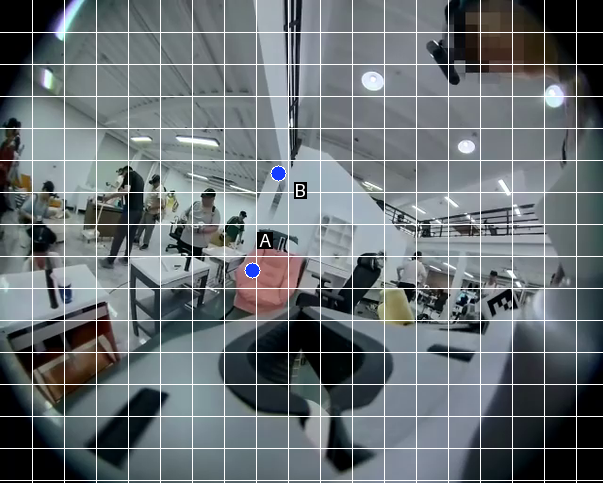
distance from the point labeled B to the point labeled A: 2.09 m
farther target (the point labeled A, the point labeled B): the point labeled B
